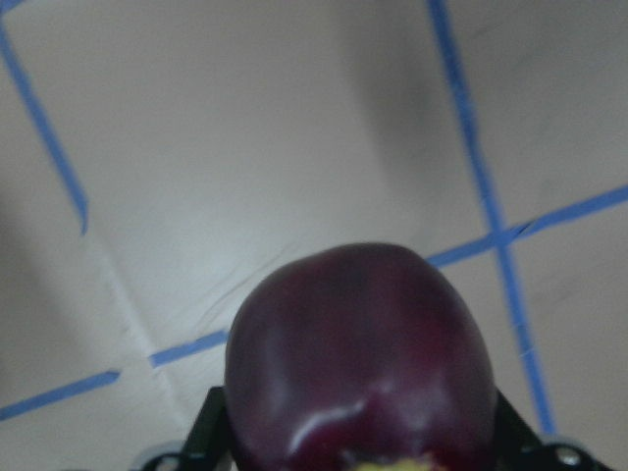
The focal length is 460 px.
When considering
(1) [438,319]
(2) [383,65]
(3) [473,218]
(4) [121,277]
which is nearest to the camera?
(1) [438,319]

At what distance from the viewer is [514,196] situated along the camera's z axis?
28.1 centimetres

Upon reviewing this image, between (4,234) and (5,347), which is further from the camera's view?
(5,347)

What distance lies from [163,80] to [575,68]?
9.41 inches

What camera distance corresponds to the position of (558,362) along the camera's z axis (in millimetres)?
311

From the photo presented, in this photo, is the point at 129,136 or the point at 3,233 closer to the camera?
the point at 129,136

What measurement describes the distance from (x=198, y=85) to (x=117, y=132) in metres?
0.06

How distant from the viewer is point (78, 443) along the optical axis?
1.130ft

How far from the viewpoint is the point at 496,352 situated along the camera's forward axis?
31.1 centimetres

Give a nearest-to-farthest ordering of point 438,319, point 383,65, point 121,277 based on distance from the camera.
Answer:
point 438,319 → point 383,65 → point 121,277

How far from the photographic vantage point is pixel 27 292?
12.27 inches

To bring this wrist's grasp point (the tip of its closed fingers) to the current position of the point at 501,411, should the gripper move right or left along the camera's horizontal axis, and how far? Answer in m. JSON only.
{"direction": "right", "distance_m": 0.040}

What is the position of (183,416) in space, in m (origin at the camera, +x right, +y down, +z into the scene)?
(-0.097, 0.133, 0.334)

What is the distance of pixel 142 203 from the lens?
291 millimetres

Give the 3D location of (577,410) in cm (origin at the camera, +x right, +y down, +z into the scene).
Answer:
(18.5, 12.4, 32.1)

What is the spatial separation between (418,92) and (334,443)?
213 mm

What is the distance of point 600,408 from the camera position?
320 millimetres

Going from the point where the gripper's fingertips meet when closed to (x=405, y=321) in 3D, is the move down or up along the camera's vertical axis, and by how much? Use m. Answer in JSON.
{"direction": "up", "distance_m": 0.035}

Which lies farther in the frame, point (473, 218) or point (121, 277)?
point (121, 277)

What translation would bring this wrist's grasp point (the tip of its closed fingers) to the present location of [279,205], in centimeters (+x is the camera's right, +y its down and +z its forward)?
(-3.5, -7.7, 12.8)

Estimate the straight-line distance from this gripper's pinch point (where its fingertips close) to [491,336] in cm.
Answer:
18.2

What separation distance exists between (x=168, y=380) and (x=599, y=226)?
306 millimetres

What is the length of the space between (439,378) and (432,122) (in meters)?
0.19

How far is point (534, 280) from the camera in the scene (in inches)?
11.63

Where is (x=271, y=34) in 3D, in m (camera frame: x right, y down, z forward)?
(-0.026, -0.115, 0.261)

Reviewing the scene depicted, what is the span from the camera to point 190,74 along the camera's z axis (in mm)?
269

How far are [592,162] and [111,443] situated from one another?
384mm
